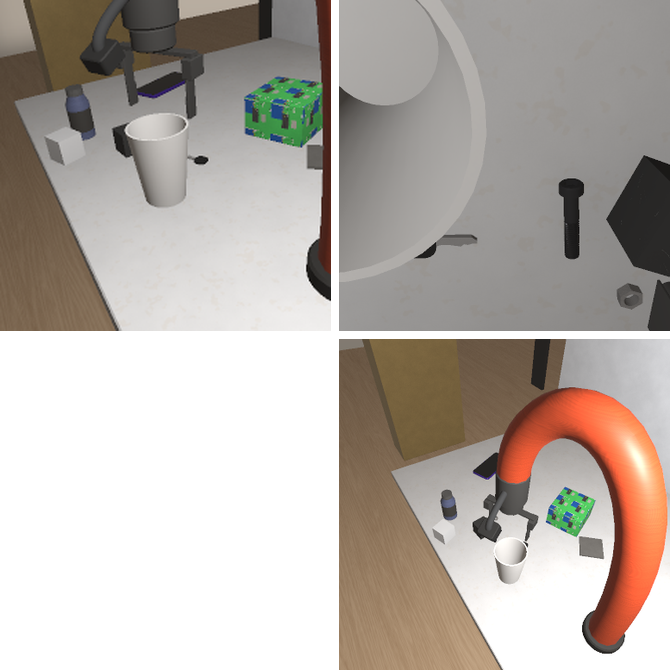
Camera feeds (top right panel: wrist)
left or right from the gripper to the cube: right
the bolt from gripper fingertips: 10.5cm
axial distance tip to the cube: 6.1cm
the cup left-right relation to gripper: left
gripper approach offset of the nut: 10.0cm
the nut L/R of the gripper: right
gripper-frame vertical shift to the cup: 3.1cm up
